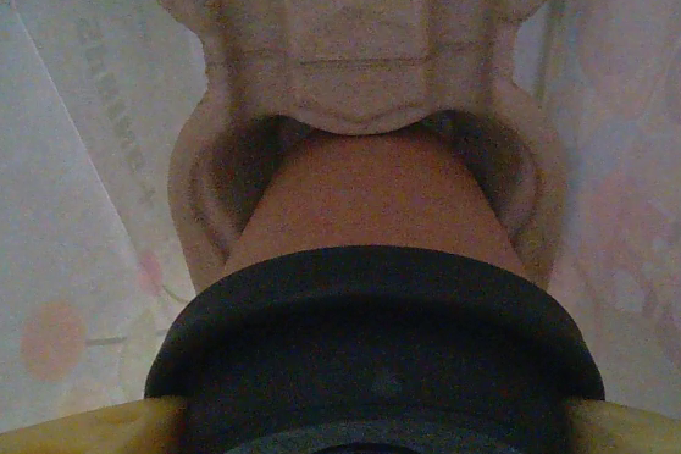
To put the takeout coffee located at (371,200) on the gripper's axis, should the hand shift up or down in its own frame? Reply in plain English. In the end effector's frame, the vertical direction toward the takeout coffee located at (371,200) is up.
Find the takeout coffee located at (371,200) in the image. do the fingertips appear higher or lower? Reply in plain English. The fingertips are lower in the image.
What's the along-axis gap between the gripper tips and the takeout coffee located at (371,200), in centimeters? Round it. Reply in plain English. Measured along the approach axis, the fingertips are short of the takeout coffee located at (371,200) by 2 cm.
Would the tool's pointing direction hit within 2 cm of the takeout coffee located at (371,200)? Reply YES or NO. NO
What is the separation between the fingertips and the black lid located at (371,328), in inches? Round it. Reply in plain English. The straight-line distance between the gripper tips and the black lid located at (371,328) is 1 in.
